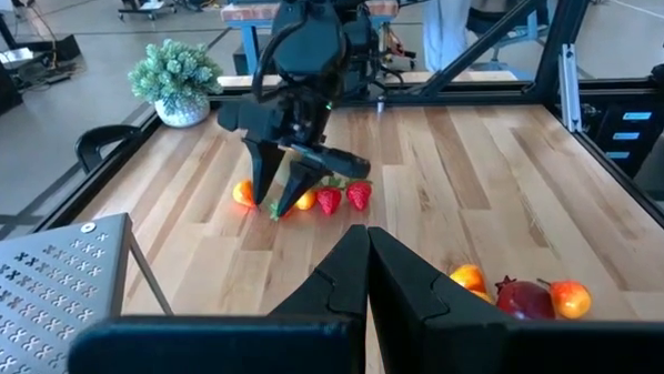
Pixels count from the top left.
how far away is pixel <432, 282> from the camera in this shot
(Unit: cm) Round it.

7 centimetres.

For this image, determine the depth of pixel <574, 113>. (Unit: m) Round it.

0.61 metres.

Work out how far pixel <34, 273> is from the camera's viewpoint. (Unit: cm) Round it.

22 centimetres.

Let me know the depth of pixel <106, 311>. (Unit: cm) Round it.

20 centimetres.

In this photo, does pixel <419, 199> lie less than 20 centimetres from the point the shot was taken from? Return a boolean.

False

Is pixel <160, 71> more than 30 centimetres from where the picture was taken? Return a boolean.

True

